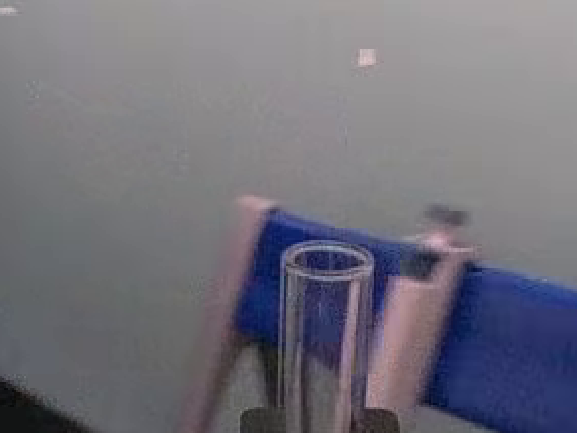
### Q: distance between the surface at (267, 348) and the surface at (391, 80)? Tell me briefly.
Just about 18.9 cm.

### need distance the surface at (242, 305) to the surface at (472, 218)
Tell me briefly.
Close to 15.2 cm.

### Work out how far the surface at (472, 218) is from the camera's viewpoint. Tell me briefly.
Roughly 49.0 cm from the viewpoint.

